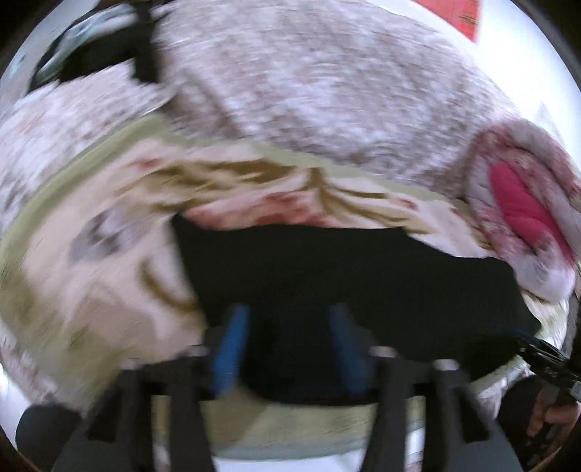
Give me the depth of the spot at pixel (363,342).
I'd say 87 mm.
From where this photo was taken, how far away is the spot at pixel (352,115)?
Roughly 423 mm.
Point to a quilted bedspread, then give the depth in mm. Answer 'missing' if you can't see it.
(327,102), 411 mm
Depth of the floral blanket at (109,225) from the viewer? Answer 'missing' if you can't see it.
Somewhere near 179 mm.
